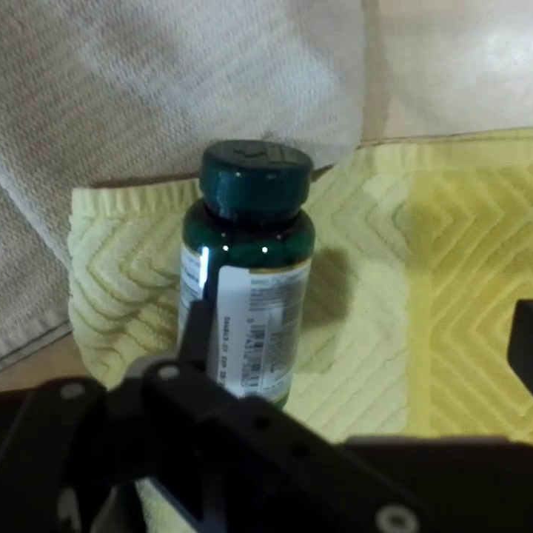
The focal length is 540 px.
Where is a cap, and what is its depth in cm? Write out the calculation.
Location: (254, 171)
Edge pixels: (200, 175), (310, 176)
Apparent size = sqrt((310 - 200)^2 + (176 - 175)^2) = 110 px
Physical size ≈ 4.2 cm
Depth = focal length * physical size / apparent size = 540 * 4.2 / 110 = 20.6 cm
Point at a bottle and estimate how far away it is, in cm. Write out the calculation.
Location: (248, 249)
Edge pixels: (181, 258), (306, 279)
Apparent size = sqrt((306 - 181)^2 + (279 - 258)^2) = 127 px
Physical size ≈ 5.1 cm
Depth = focal length * physical size / apparent size = 540 * 5.1 / 127 = 21.7 cm
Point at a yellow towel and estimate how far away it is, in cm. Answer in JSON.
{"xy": [491, 197], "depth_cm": 25.0}
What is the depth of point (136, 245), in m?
0.240
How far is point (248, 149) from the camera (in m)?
0.219
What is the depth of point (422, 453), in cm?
9.3
